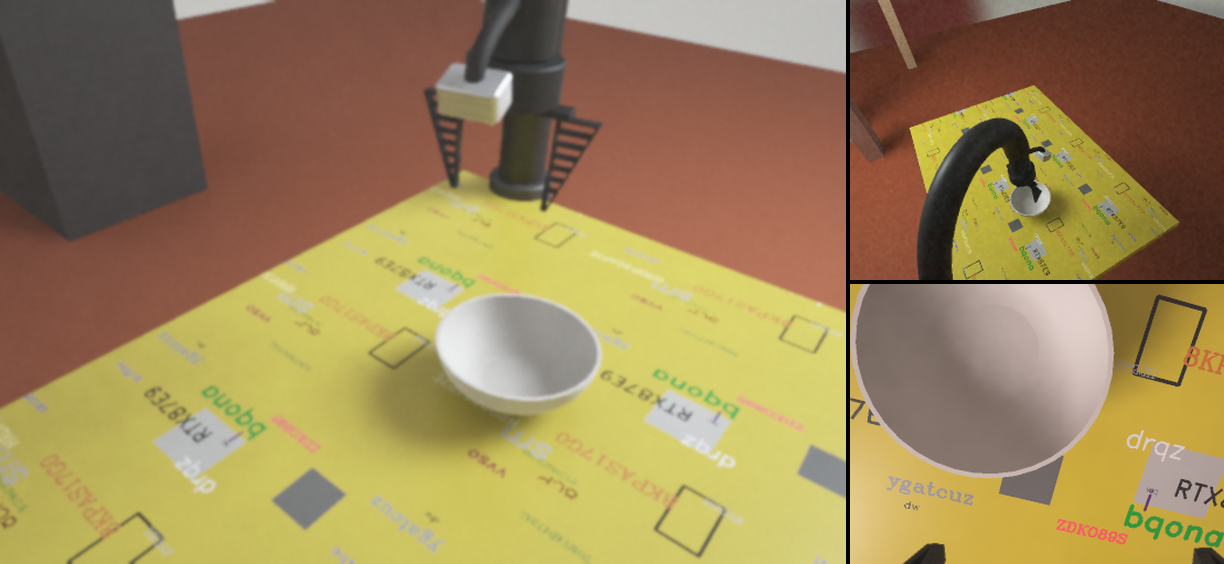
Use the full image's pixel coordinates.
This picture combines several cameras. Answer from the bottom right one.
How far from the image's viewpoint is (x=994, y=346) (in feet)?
0.847

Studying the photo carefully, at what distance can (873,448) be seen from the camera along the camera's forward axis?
0.955ft

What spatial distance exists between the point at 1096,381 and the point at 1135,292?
6.9 centimetres

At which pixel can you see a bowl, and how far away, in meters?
[981, 346], 0.259 meters

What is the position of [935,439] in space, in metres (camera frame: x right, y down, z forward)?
(-0.064, 0.010, 0.251)

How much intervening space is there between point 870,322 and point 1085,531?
0.689 feet

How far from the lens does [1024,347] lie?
10.12 inches

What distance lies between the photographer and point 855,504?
30.7cm

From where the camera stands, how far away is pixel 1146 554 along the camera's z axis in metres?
0.306

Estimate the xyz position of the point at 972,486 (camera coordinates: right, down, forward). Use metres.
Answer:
(-0.049, 0.047, 0.296)

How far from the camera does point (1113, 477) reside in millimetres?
287

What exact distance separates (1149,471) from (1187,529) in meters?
0.060

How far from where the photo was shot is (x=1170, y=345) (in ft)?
0.834

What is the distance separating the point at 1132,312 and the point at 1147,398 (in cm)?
6.1

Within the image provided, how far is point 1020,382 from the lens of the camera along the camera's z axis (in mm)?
265
